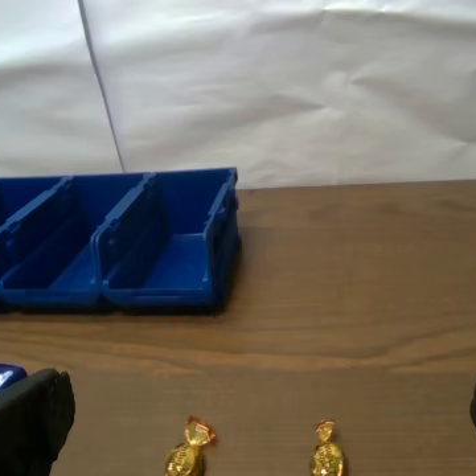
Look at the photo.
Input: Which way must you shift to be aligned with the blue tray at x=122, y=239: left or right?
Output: left
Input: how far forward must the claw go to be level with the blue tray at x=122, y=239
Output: around 27.4cm
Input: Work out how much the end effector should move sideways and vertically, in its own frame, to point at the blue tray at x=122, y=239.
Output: left by 14.7cm and down by 11.2cm
